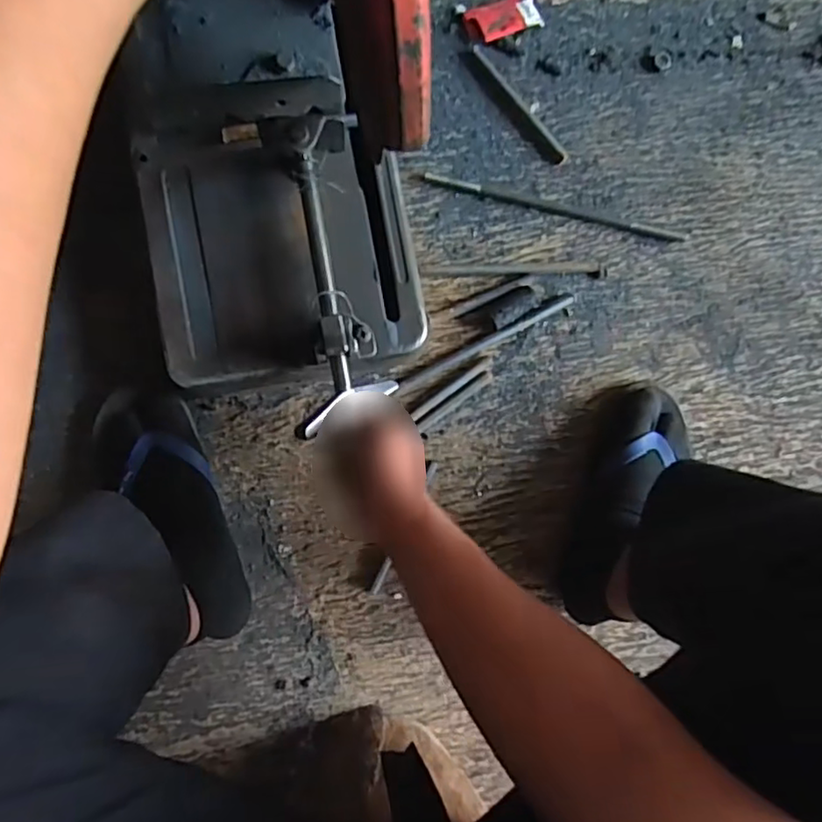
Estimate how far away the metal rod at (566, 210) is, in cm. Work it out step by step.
Edges: (413, 174), (686, 238)
Physical size ≈ 31.3 cm
Apparent size = √((686 − 413)² + (238 − 174)²) = 280 px
Focal length ≈ 620 px
Depth = focal length × physical size / apparent size = 620 × 31.3 / 280 = 69.3 cm
